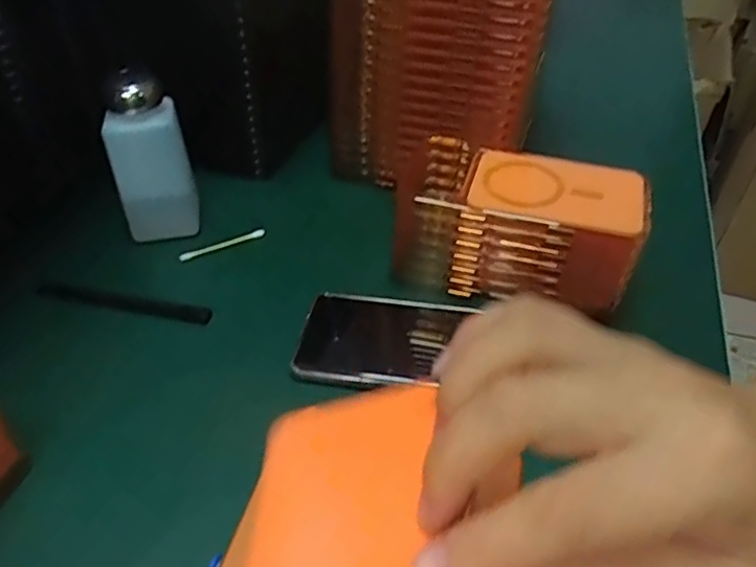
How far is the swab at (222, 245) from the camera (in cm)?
51.4
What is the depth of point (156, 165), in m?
0.466
